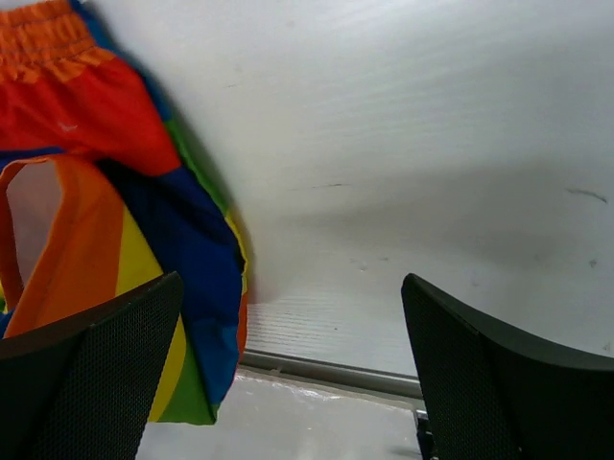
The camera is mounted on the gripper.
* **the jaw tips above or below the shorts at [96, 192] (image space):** Below
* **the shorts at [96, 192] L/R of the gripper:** Left
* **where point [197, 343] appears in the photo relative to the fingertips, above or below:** Below
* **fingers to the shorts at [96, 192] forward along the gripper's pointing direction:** 60 mm
